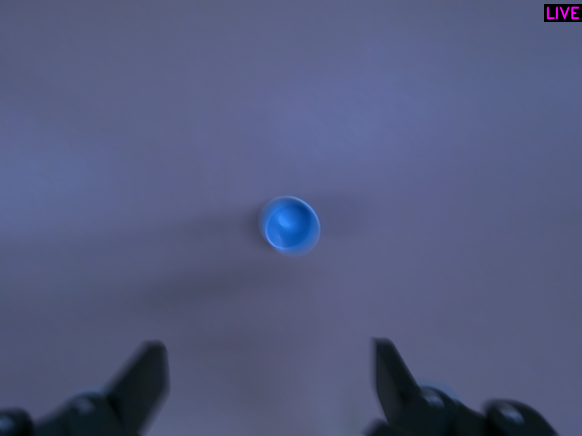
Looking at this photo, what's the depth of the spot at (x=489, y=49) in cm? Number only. 55.7
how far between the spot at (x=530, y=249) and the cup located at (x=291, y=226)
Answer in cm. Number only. 42.0
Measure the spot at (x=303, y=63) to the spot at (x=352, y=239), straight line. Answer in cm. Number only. 30.3
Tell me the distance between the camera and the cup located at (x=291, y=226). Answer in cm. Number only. 60.5
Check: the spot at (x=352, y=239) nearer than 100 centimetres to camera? Yes.
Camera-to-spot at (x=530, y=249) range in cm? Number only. 61.0
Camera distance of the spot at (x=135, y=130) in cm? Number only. 58.5
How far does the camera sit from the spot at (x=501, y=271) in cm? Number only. 61.7
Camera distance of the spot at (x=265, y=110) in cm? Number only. 57.7
